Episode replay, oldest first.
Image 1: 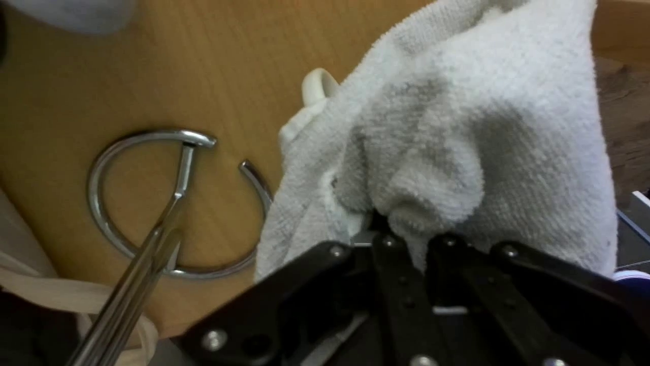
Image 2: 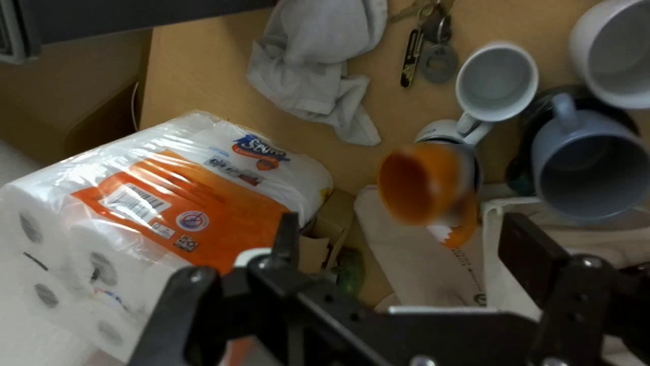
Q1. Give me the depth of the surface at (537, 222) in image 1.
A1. 114 millimetres

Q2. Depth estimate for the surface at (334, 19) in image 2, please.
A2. 456 millimetres

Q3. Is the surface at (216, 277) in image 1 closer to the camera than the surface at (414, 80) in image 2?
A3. yes

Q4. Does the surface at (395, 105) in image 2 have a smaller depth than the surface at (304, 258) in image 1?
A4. no

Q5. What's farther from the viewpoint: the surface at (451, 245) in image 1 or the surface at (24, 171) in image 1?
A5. the surface at (24, 171) in image 1

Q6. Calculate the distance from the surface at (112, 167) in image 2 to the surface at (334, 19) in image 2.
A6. 329 millimetres

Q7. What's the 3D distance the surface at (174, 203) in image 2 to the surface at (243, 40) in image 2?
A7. 267 millimetres

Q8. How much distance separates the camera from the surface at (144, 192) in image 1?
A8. 267 millimetres

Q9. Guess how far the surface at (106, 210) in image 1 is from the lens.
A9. 275 millimetres

